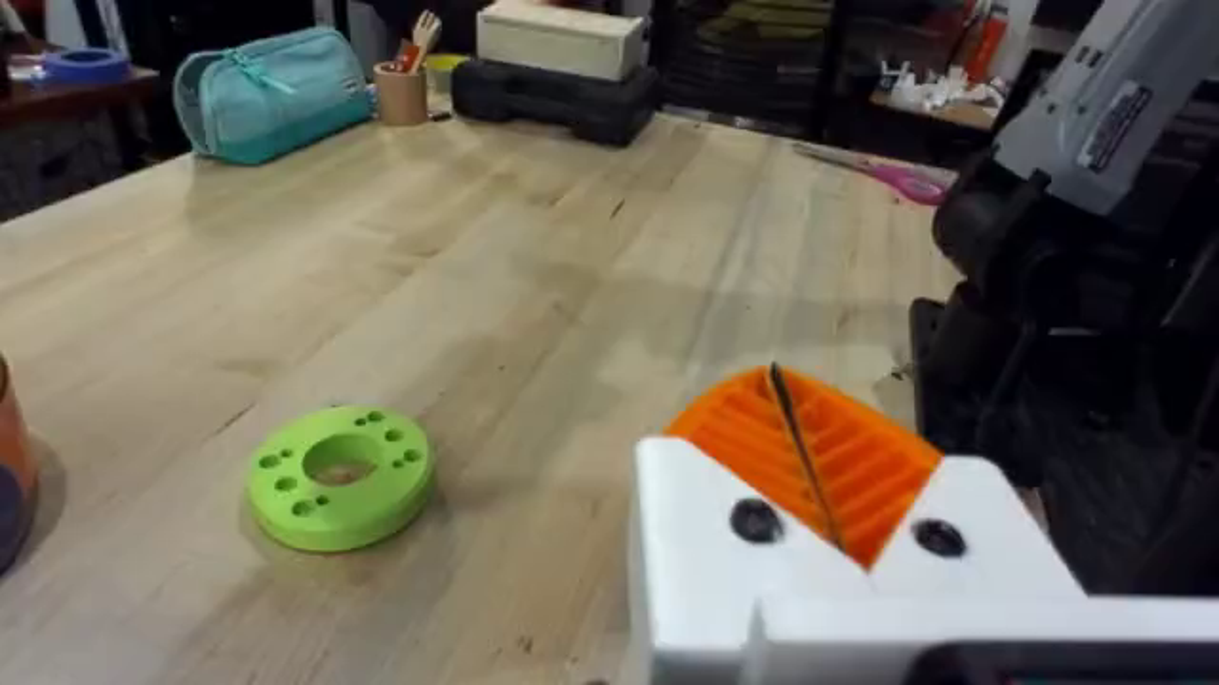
[INFO] the teal pouch at (x=267, y=86) real width (centimeters): 10.8
[INFO] the teal pouch at (x=267, y=86) camera range (centimeters): 67.0
